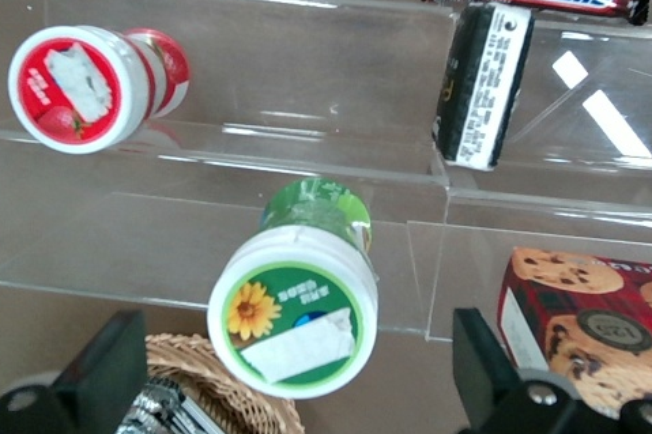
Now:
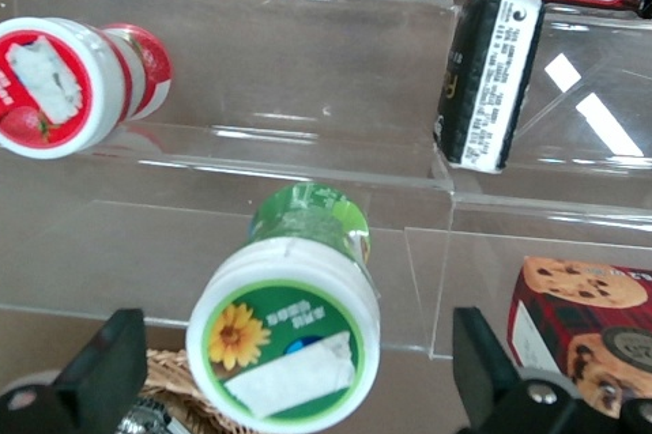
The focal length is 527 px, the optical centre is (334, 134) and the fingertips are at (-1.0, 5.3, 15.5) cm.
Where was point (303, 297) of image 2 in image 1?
[310, 277]
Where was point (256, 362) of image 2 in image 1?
[269, 333]
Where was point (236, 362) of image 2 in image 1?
[251, 333]
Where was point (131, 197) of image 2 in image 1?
[153, 189]
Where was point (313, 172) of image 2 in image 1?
[320, 167]
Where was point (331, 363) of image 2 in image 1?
[334, 335]
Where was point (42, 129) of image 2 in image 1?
[76, 127]
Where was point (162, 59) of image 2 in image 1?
[181, 61]
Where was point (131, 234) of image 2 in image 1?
[153, 223]
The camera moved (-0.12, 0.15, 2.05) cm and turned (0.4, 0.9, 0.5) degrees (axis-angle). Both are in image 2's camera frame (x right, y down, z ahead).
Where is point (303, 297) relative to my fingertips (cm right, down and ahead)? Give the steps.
Match in image 1: (310, 277)
Lens distortion: small
Without the rotation = (310, 277) rotated by (-0.4, -0.9, -0.5) degrees = (303, 281)
Disparity in y = 281 - 297 = -16 px
Pixels from centre = 281 - 134 = 147 px
Depth = (focal length * move down - pixels from centre * move ahead) / disparity = (527 * 0.15 - 147 * 2.05) / (-16) = (79.05 - 301.35) / (-16) = -222.3 / (-16) = 13.9 cm
Right of the camera = (x - centre x) * depth / focal length = (303 - 334) * 13.9 / 527 = -0.8 cm
Down from the camera = (y - centre y) * depth / focal length = (297 - 134) * 13.9 / 527 = 4.3 cm
Offset = (right, down, depth) - fingertips = (-0.8, 4.3, 13.9) - (-1.0, 5.3, 15.5) = (0.2, -1.0, -1.6) cm
Between the fingers? maybe
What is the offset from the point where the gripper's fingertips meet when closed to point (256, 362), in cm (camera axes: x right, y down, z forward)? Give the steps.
Match in image 1: (269, 333)
Lens distortion: small
Without the rotation = (269, 333) rotated by (-0.4, -0.9, -0.5) degrees = (262, 338)
Disparity in y = 338 - 362 = -24 px
Pixels from centre = 338 - 134 = 204 px
Depth = (focal length * move down - pixels from centre * move ahead) / disparity = (527 * 0.15 - 204 * 2.05) / (-24) = (79.05 - 418.2) / (-24) = -339.15 / (-24) = 14.1 cm
Right of the camera = (x - centre x) * depth / focal length = (256 - 334) * 14.1 / 527 = -2.1 cm
Down from the camera = (y - centre y) * depth / focal length = (362 - 134) * 14.1 / 527 = 6.1 cm
Offset = (right, down, depth) - fingertips = (-2.1, 6.1, 14.1) - (-1.0, 5.3, 15.5) = (-1.1, 0.8, -1.4) cm
Between the fingers? yes
